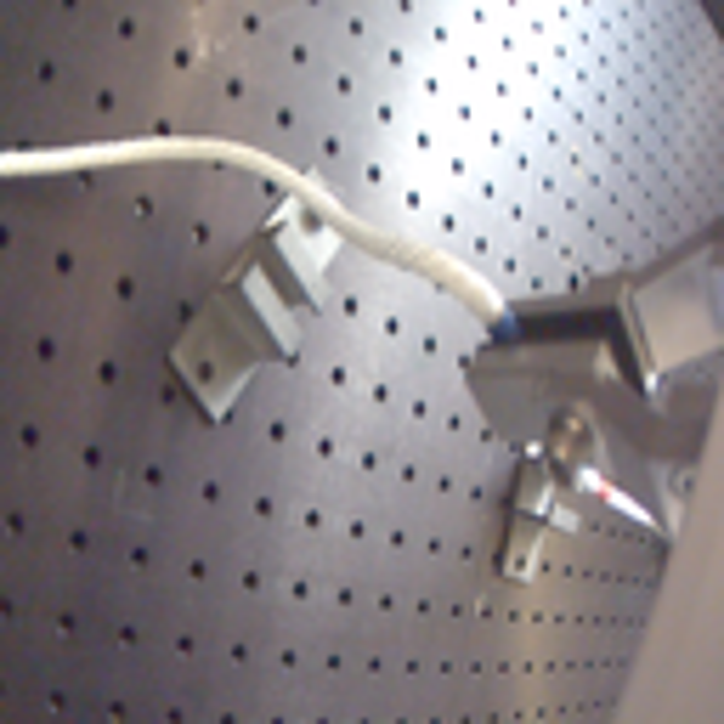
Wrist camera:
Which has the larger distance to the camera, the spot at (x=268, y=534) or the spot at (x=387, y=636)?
Looks like the spot at (x=387, y=636).

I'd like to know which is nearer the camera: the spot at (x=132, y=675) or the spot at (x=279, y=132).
The spot at (x=132, y=675), by the look of it.

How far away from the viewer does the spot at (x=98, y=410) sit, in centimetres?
Close to 19.8 cm.

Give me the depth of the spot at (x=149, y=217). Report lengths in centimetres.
Looks like 20.8 cm.

